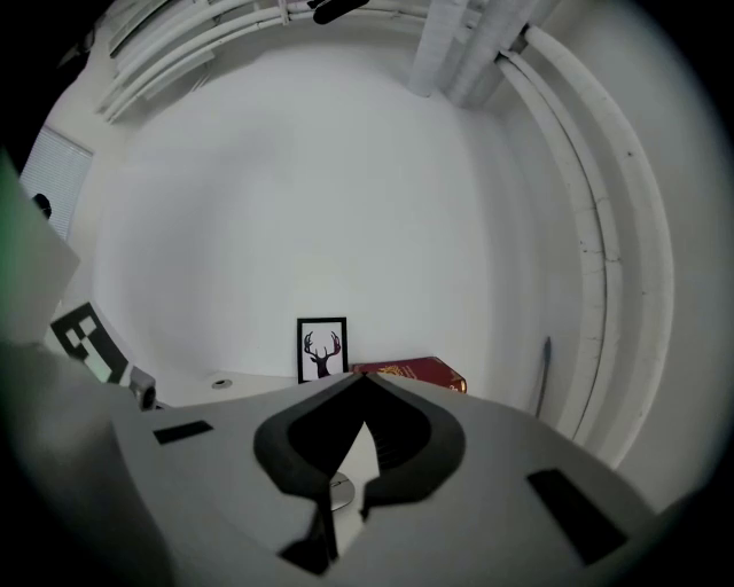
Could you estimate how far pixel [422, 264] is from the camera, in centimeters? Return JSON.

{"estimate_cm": 53.2}

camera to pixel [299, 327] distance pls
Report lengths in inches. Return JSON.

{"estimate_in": 19.4}

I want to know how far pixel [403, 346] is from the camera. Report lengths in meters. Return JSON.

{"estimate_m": 0.520}

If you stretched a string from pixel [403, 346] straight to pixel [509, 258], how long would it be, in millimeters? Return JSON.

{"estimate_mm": 524}

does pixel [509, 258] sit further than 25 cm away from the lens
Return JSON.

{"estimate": true}

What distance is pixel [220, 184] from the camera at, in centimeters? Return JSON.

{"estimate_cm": 50.4}

